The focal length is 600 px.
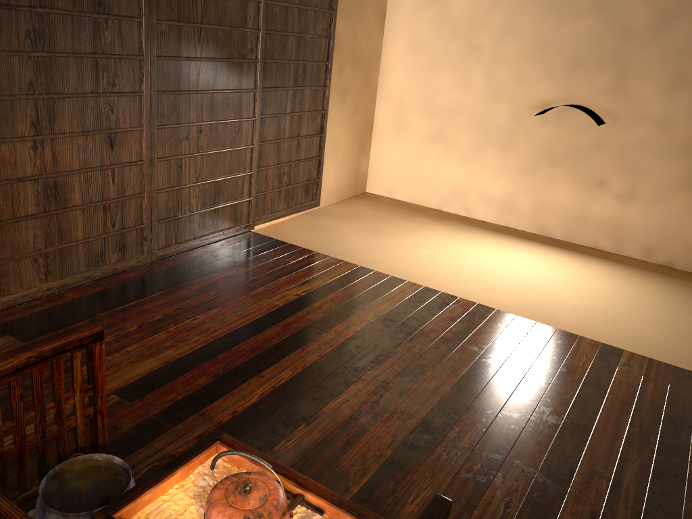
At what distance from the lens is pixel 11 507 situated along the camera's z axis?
1160mm

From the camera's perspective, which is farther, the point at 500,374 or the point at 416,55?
the point at 416,55

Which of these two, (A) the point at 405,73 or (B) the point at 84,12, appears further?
(A) the point at 405,73

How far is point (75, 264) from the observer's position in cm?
323

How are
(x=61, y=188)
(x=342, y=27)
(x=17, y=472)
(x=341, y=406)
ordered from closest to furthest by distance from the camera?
(x=17, y=472) → (x=341, y=406) → (x=61, y=188) → (x=342, y=27)

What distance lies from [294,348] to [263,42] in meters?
2.21

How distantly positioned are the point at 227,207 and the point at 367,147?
2.01 metres

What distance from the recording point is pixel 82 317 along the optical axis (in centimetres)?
293

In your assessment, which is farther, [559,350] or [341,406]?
[559,350]

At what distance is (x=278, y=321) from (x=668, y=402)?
1.88 meters

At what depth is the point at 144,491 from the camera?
150cm

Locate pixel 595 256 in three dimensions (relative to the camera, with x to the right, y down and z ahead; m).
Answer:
(1.97, 0.11, 4.73)

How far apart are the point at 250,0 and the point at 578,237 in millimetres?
3168

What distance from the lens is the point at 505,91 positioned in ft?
16.5

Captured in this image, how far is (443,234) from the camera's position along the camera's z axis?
490 centimetres

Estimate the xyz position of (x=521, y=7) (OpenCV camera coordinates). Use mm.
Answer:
(1405, -1883, 4800)

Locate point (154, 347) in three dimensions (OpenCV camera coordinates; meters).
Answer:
(-0.87, 0.48, 2.73)

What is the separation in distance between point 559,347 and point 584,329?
444mm

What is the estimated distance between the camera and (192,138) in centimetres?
372

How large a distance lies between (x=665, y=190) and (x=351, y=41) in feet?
9.07

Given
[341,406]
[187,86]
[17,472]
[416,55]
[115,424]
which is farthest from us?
[416,55]

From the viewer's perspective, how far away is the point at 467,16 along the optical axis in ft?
16.5

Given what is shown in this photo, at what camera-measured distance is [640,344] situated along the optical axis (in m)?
3.37
